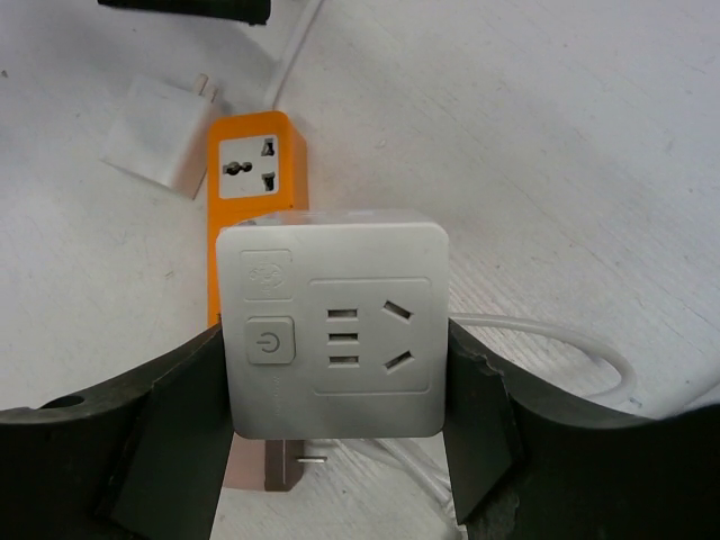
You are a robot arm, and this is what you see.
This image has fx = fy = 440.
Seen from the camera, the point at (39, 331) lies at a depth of 281 mm.
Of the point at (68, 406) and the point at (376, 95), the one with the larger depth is the point at (376, 95).
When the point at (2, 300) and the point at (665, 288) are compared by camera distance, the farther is the point at (2, 300).
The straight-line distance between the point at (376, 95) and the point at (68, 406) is 241 mm.
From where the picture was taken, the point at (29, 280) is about 287 mm away.
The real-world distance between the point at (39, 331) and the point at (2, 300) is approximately 36 mm.
